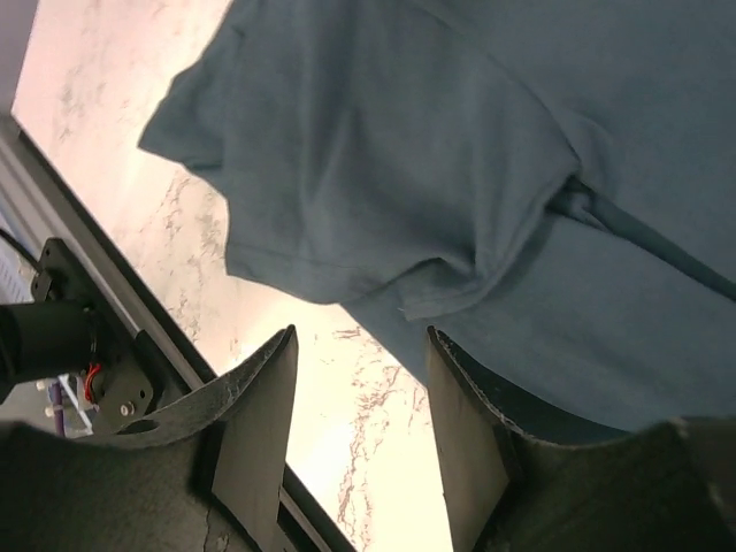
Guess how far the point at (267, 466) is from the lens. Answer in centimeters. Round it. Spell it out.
Ten centimetres.
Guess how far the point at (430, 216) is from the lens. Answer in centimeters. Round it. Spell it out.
Twenty-three centimetres.
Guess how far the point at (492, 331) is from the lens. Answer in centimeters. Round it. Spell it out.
Twenty-one centimetres.
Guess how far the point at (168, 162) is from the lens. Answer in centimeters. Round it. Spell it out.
Thirty-four centimetres.
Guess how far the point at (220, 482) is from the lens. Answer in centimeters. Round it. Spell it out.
Seven centimetres.
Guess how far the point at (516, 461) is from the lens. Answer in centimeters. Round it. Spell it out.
Six centimetres.
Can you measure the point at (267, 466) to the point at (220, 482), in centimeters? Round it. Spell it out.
Three centimetres.
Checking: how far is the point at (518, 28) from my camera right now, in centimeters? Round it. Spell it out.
Twenty centimetres.
